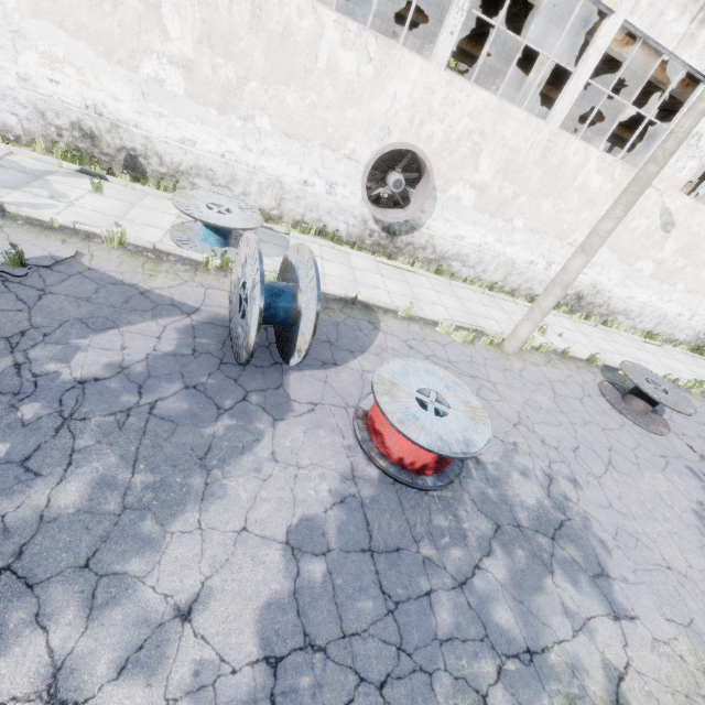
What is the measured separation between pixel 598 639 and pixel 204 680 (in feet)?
15.6

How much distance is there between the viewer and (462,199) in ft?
38.7

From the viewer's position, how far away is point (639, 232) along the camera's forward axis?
1344cm

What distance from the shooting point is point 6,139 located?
364 inches

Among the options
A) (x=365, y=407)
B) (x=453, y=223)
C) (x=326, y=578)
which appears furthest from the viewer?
(x=453, y=223)

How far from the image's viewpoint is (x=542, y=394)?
8.98m

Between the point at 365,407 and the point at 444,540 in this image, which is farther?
the point at 365,407

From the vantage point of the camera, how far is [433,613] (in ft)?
13.3

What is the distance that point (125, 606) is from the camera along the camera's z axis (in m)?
3.19

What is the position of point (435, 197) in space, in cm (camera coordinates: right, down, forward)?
(274, -510, 1162)

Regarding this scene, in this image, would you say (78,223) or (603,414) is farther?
(603,414)

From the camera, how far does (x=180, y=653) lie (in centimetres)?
308

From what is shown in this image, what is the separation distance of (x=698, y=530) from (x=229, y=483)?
9.00 metres

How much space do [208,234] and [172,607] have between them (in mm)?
7677

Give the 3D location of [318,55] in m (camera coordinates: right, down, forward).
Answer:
(-0.86, -7.56, 8.98)

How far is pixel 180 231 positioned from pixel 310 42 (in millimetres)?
5735

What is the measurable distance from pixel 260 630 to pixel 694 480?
1032 cm

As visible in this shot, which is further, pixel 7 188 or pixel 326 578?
pixel 7 188

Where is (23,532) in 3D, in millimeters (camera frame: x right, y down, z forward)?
(-3106, 1701, 3330)

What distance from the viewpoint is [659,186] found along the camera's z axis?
12.4 metres

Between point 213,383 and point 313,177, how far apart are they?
26.0 feet

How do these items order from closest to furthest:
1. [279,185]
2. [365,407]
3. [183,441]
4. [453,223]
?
[183,441], [365,407], [279,185], [453,223]

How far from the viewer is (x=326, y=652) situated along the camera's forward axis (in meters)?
3.44
